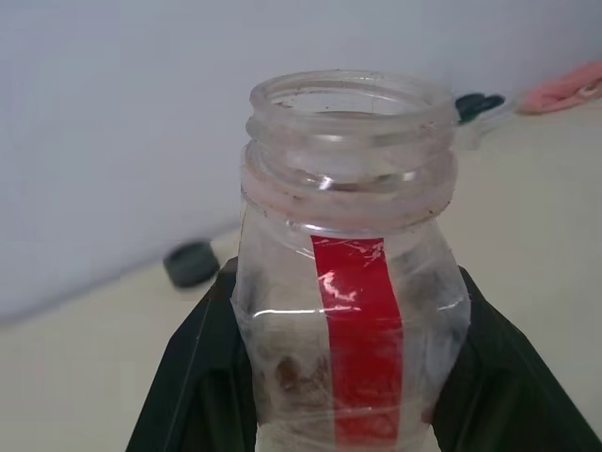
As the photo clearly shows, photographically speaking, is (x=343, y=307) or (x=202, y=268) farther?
(x=202, y=268)

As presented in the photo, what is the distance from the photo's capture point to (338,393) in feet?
0.21

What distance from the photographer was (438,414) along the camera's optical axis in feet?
0.22

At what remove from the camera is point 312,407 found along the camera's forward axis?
66mm

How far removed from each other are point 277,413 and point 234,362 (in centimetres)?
1.6

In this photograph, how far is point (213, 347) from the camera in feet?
0.20

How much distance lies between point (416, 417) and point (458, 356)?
0.046 feet

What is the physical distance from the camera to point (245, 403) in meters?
0.07

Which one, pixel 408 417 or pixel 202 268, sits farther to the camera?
pixel 202 268

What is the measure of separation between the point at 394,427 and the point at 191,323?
41 millimetres

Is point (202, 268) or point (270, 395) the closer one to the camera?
point (270, 395)

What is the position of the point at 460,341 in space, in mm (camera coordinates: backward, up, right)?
(-62, -19, 27)

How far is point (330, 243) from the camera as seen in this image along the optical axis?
0.07 m

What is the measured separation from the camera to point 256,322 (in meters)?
0.06

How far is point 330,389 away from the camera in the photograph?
2.48 inches

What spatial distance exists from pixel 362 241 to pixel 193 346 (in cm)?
3.4

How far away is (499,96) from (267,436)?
26.19 inches

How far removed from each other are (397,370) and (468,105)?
2.011 feet

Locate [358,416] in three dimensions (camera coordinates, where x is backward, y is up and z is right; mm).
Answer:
(-65, -34, 10)

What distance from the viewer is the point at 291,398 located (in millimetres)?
65

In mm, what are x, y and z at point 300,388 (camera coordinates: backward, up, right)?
(-64, -28, 0)
